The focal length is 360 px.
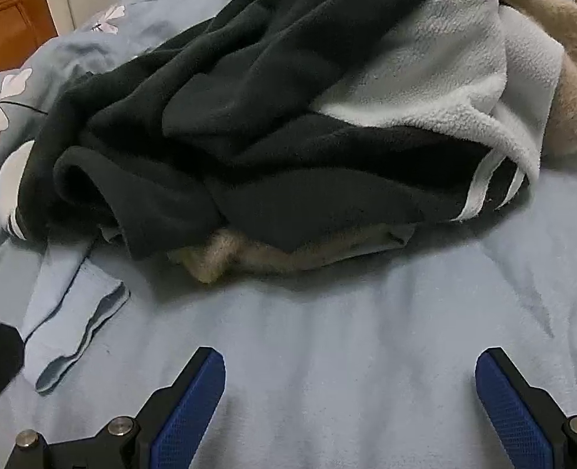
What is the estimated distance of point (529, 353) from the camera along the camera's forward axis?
113mm

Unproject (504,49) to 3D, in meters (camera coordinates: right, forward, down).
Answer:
(0.094, 0.126, -0.087)

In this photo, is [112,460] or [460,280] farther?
[460,280]

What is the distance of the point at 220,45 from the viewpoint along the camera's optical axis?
6.96 inches

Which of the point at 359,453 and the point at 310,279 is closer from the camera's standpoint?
the point at 359,453

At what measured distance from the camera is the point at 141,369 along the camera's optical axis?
0.154 m

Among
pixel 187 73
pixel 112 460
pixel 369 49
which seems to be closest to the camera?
pixel 112 460

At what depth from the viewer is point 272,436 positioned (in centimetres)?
11.9

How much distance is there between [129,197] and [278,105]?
0.076m

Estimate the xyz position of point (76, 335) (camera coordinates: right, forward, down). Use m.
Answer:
(-0.121, 0.172, 0.053)

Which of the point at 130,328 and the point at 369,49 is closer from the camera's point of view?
the point at 369,49

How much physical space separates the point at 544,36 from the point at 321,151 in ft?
0.457

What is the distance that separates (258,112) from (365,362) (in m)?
0.109

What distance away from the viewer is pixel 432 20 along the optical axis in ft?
0.398

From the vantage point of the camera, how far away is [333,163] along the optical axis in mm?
142

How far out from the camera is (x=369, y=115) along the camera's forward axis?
5.50 inches

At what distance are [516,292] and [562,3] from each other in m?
0.198

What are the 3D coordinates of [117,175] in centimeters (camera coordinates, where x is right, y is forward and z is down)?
(-8.0, 15.4, -2.7)

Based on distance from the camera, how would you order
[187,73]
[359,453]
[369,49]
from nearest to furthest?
[359,453], [369,49], [187,73]

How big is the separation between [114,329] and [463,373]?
168 millimetres

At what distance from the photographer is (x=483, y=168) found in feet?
0.427

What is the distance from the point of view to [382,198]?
0.446 feet

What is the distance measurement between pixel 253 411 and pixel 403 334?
6.9 cm
